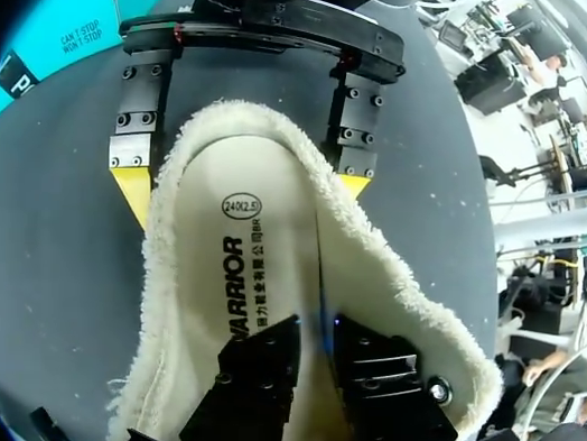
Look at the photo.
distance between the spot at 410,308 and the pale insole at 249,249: 7 centimeters
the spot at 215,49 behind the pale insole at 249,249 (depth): 4 centimeters
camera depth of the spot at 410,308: 7 centimeters
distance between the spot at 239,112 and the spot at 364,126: 6 centimeters
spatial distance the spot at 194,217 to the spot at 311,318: 7 centimeters
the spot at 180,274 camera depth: 9 centimeters
